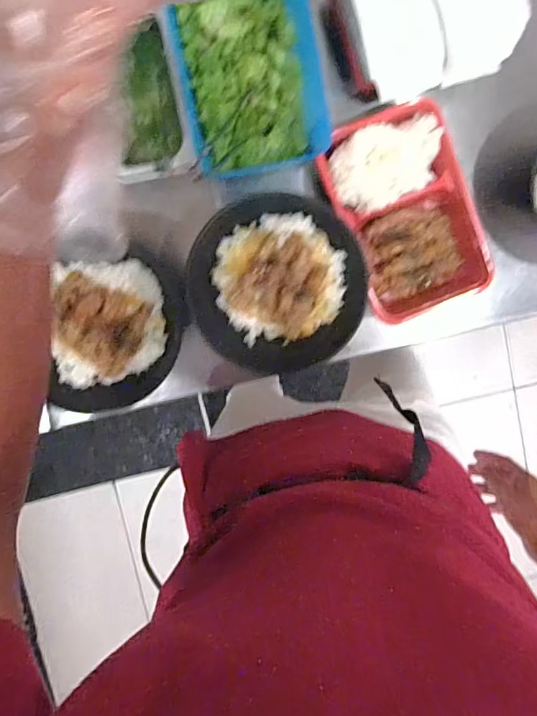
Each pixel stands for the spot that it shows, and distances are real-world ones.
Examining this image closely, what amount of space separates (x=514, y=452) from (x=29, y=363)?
1508 millimetres

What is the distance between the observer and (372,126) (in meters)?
0.465

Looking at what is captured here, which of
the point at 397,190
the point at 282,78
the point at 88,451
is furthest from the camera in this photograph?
the point at 88,451

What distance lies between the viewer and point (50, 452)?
4.491 feet

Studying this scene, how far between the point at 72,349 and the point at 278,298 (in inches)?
8.48

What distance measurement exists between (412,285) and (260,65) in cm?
29.3

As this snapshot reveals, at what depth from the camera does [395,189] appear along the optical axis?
478mm

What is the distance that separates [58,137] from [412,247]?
406mm

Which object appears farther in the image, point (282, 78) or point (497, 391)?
point (497, 391)

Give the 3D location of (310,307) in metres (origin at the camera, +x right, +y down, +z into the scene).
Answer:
(0.043, -0.055, 0.486)

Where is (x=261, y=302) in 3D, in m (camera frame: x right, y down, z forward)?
(-0.007, -0.061, 0.493)

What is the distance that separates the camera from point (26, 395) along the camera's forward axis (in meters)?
0.292

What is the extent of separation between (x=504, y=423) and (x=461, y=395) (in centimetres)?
14.0

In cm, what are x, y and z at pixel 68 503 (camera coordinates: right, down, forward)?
(-55.1, 38.9, 140.8)

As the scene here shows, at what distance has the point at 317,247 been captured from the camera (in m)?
0.477

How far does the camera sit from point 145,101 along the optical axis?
46.9 cm

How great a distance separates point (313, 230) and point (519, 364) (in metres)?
1.284

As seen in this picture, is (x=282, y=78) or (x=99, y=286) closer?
(x=282, y=78)

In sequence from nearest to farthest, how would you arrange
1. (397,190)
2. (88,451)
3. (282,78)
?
(282,78) → (397,190) → (88,451)

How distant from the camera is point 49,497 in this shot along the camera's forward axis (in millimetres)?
1393

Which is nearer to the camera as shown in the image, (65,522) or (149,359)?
(149,359)

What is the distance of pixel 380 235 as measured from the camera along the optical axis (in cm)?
52.1

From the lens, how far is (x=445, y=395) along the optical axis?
1.543 metres
